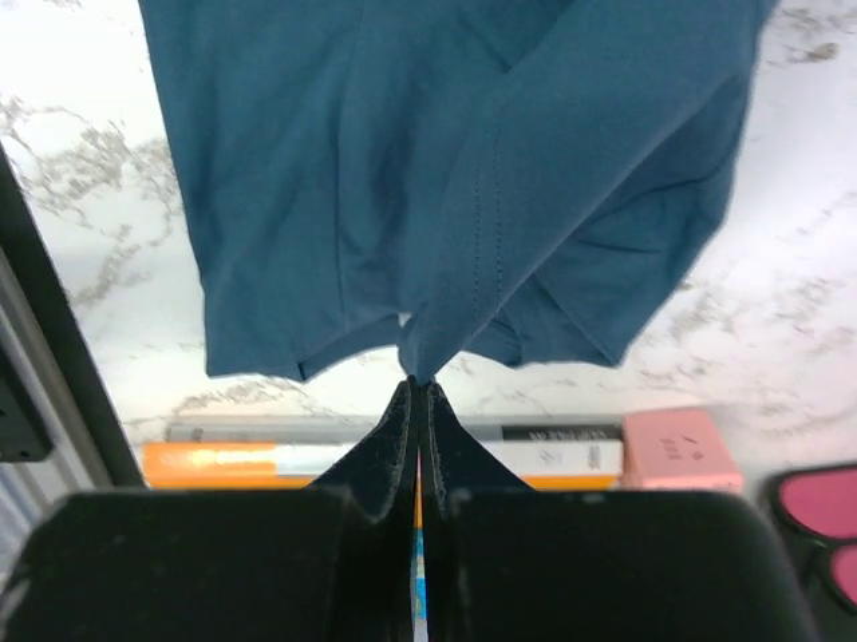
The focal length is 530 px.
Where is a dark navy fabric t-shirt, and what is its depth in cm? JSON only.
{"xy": [394, 177], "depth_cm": 25.6}
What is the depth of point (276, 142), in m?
0.248
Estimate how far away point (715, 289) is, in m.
0.312
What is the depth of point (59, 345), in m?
0.334
